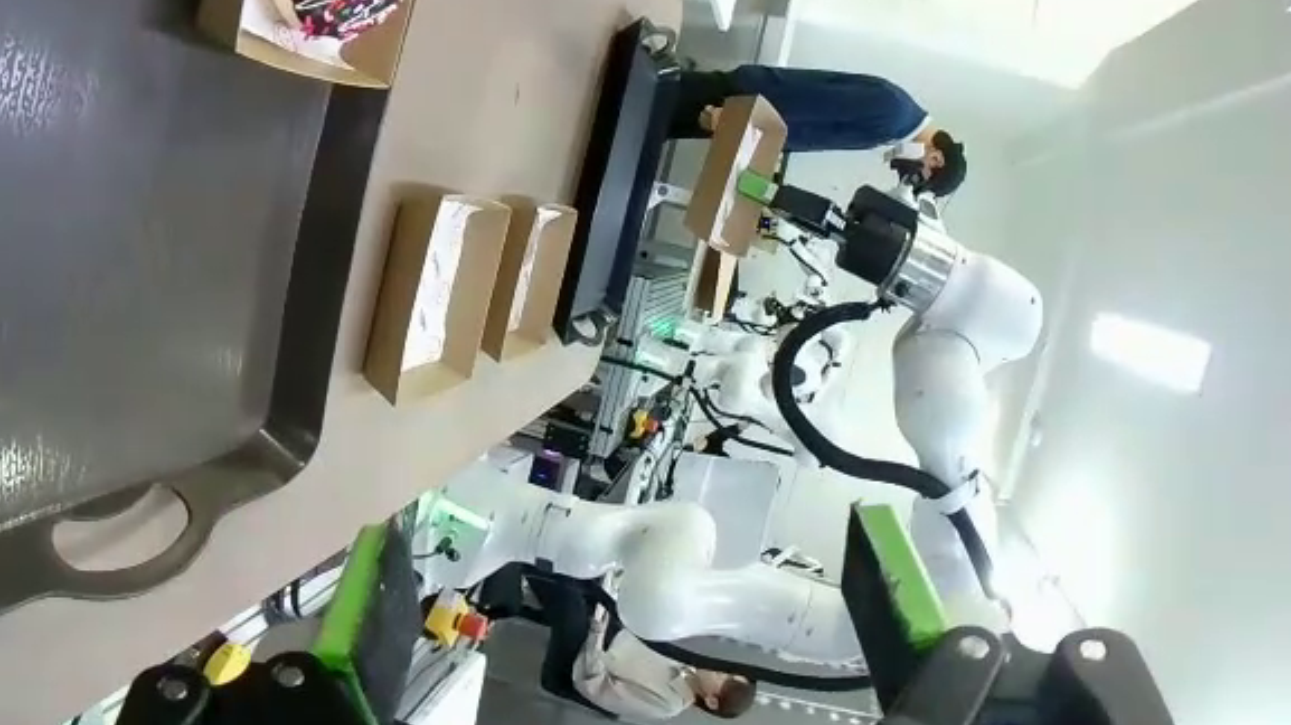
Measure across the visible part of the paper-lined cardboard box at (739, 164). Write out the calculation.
Real span: about 14.6 cm
Edges: (714, 244), (761, 99)
Span in pixels = sqrt((761 - 714)^2 + (244 - 99)^2) = 152 px
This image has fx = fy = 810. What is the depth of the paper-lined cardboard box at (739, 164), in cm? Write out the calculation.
Depth = focal length * real span / span in pixels = 810 * 14.6 / 152 = 77.8 cm
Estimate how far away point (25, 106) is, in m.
0.216
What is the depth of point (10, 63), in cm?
20.5
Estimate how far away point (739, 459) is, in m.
2.870
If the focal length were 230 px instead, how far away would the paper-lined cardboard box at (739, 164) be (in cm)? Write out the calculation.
Depth = focal length * real span / span in pixels = 230 * 14.6 / 152 = 22.1 cm
